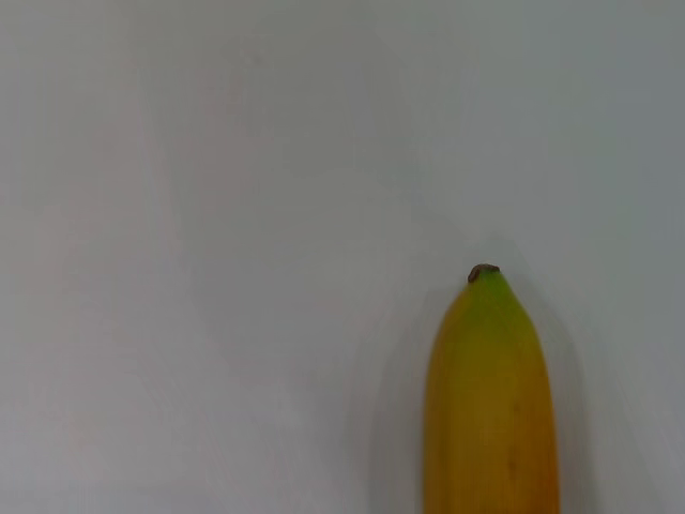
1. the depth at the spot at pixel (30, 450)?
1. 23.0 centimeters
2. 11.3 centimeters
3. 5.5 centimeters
1.
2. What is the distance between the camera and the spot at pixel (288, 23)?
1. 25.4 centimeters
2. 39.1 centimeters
1.
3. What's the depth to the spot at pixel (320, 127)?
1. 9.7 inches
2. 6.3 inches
1.
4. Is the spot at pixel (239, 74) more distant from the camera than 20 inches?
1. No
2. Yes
1.
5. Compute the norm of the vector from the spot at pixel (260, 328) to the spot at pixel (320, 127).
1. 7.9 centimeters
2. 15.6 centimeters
1.
